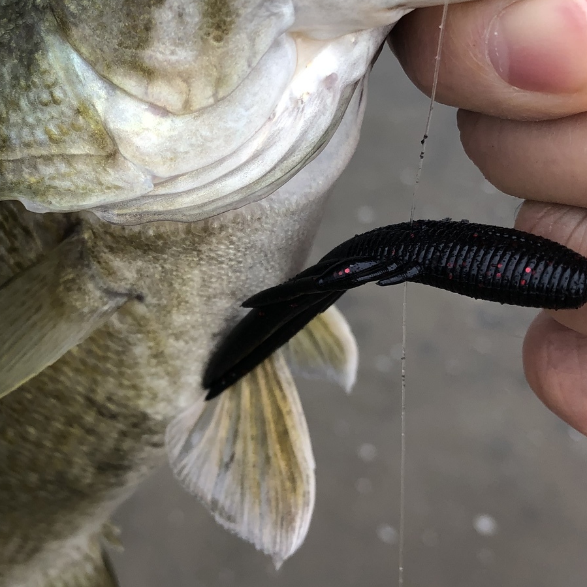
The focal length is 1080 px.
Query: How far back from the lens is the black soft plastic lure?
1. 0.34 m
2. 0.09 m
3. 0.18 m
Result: 3
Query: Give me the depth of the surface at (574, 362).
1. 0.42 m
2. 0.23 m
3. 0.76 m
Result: 2
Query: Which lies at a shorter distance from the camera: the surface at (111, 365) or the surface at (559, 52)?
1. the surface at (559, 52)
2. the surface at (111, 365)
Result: 1
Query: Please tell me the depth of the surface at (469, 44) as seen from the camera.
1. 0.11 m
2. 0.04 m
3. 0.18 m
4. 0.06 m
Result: 3
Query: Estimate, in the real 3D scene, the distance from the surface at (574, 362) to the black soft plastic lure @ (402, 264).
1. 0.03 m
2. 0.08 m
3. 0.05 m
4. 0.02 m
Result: 2
